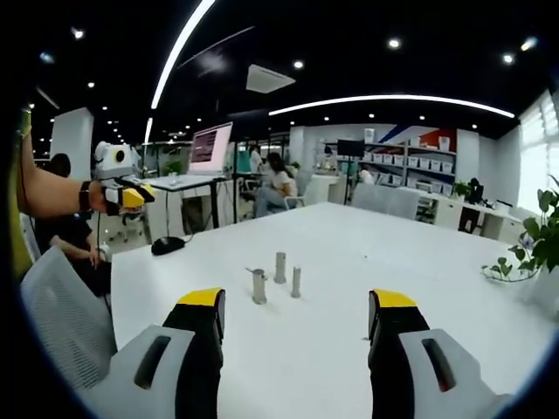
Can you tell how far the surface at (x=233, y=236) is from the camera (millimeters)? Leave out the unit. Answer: 583
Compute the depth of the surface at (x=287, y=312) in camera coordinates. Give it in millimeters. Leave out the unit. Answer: 277
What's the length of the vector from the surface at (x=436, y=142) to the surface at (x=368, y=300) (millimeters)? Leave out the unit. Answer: 5576
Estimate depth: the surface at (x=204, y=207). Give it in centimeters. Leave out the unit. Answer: 218
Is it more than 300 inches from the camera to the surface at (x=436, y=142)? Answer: No.
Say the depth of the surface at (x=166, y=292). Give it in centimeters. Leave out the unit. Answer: 28
